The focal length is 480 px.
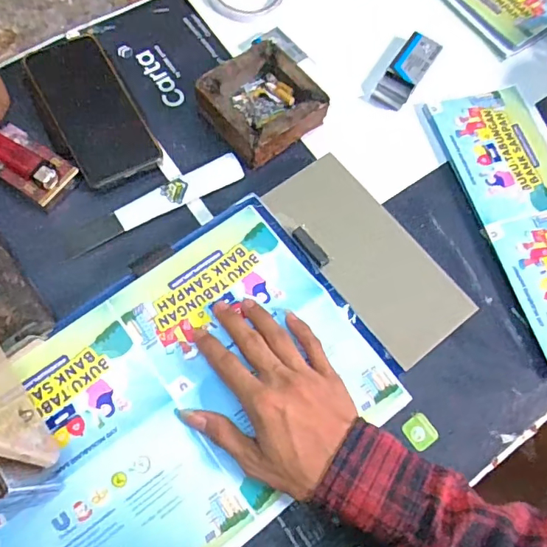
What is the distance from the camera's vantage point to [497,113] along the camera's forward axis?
0.523m

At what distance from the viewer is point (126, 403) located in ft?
1.224

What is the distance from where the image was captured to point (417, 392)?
425 millimetres

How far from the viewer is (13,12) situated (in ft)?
1.647

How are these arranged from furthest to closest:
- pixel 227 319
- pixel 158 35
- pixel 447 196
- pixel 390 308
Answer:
pixel 158 35 > pixel 447 196 > pixel 390 308 > pixel 227 319

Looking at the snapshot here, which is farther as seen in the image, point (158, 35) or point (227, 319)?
point (158, 35)

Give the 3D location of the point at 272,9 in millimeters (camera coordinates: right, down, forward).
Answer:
(-1, -309, 567)

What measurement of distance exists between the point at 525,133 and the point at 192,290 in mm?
389

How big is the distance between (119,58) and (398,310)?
396mm

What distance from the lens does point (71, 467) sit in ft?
1.137

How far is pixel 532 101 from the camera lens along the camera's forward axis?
53.3cm

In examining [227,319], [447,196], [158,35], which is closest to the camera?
[227,319]

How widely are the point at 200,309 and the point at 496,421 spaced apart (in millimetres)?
273

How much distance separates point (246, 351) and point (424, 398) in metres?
0.169

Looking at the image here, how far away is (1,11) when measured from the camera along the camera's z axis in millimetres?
494

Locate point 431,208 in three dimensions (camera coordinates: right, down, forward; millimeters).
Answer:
(161, -66, 492)

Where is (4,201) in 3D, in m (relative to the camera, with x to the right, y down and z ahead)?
(-0.258, -0.069, 0.465)

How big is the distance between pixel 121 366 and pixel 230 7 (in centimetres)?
43.4

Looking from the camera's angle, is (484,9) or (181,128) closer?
(181,128)

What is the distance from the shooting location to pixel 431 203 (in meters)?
0.494

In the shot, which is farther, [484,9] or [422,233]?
[484,9]

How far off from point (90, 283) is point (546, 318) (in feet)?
1.363

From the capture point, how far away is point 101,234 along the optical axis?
1.497 ft
